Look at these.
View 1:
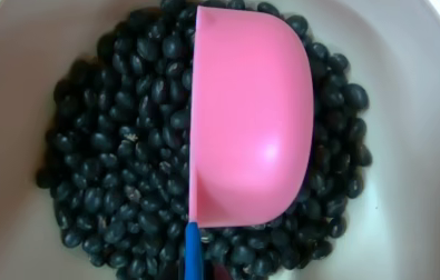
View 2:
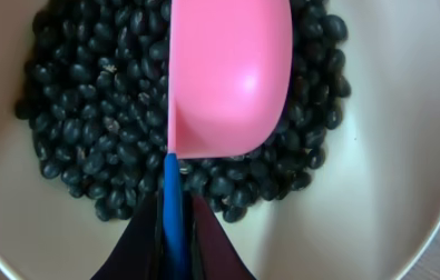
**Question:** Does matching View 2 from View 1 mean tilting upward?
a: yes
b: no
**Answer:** b: no

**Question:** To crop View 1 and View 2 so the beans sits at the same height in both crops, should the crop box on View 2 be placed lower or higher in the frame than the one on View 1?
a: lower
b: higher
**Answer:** b: higher

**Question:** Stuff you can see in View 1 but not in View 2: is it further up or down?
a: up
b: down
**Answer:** a: up

